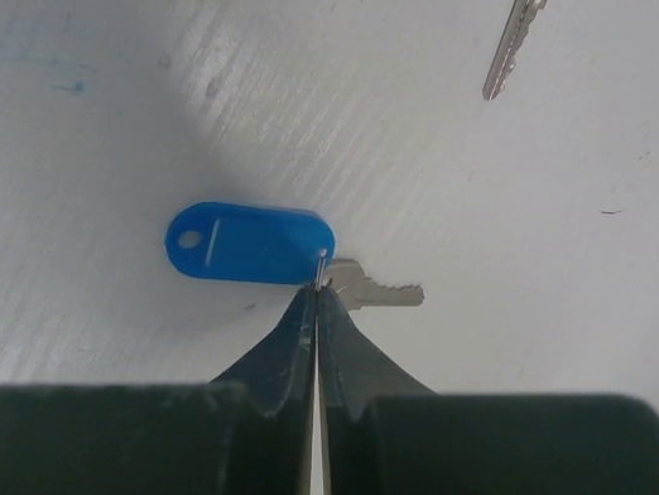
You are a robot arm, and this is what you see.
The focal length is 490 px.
camera-to-spot at (183, 192) distance (centimetres) = 12.1
the spot at (582, 111) depth (from camera) (centimetres) = 17.1
range to the spot at (364, 226) (centimetres) = 15.3
Euclidean the spot at (227, 203)–the spot at (582, 111) (centimetres) = 12.7
the spot at (534, 192) z distance from camera (centimetres) = 18.2
